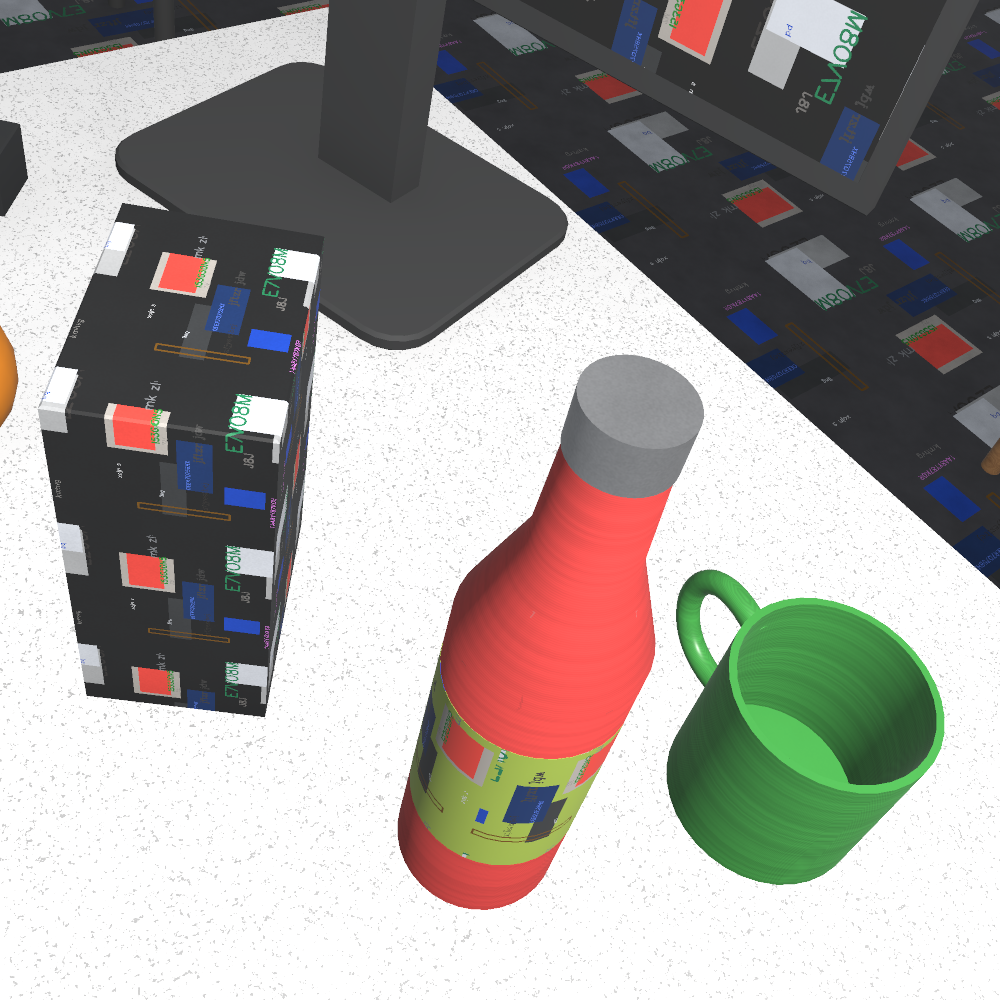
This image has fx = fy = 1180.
Question: In three-dimensional space, how far apart are the mug seen at column 814, row 714 and the monitor seen at column 476, row 217? No need to be exact. Say it as you would aloud.
Answer: thirty-four centimetres

Question: Please work out how wide the mug seen at column 814, row 714 is. No need to be exact. Say it as you would aloud.
Answer: nine centimetres

